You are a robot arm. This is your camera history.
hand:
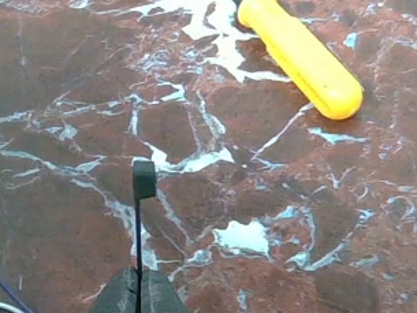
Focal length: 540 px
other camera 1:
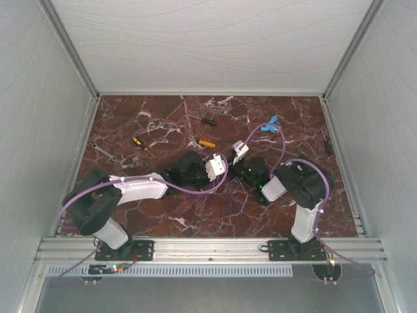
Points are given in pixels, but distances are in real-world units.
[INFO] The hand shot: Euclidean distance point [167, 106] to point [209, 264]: 8 centimetres.
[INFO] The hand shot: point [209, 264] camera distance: 20 centimetres.
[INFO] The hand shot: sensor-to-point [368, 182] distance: 21 centimetres.
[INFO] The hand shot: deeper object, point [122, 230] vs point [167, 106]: Point [167, 106].
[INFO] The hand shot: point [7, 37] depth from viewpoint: 29 centimetres.
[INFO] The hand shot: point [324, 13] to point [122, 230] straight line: 14 centimetres.
